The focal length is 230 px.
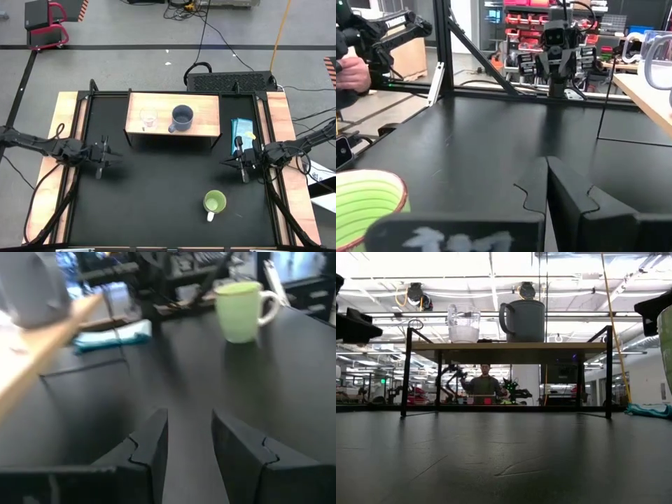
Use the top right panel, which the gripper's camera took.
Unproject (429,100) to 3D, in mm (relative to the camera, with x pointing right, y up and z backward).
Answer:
(-214, 75, -681)

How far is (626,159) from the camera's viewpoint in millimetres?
414

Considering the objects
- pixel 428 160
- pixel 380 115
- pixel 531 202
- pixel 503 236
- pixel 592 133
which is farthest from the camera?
pixel 380 115

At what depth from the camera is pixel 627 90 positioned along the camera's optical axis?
33.0cm

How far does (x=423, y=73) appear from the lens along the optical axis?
12.537 feet

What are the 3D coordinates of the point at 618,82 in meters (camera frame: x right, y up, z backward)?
(0.203, 0.078, -0.384)

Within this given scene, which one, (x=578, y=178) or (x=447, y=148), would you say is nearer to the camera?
(x=578, y=178)

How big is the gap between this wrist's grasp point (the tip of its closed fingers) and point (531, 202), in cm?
4.7

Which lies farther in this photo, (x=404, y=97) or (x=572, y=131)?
(x=404, y=97)

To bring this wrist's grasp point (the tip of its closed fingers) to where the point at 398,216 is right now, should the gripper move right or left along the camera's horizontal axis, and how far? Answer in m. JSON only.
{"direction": "left", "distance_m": 0.036}

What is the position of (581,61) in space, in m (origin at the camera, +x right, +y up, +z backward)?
(0.183, 0.152, -0.521)

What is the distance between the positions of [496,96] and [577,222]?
68.8 centimetres

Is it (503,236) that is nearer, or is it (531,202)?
(503,236)

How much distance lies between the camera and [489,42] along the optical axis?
4629mm

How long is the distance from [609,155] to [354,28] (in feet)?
2.44

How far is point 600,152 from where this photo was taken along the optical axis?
440 mm

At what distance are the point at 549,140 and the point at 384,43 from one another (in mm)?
618

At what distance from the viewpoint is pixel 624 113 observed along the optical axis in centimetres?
64.1

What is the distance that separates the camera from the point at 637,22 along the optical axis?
344.9 centimetres

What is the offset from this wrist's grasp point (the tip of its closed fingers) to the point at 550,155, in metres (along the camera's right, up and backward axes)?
(0.070, -0.039, -0.322)

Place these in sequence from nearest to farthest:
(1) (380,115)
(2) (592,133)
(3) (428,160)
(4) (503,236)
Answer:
(4) (503,236) → (3) (428,160) → (2) (592,133) → (1) (380,115)

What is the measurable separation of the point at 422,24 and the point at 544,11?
56.96 inches

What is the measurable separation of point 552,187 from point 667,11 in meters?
4.52

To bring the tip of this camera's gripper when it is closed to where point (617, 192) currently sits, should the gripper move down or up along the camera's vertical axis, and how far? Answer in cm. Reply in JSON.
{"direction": "down", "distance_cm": 8.4}

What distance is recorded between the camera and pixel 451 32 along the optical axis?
27.36 inches

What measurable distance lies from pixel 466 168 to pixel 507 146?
102 mm

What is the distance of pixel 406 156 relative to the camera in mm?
427
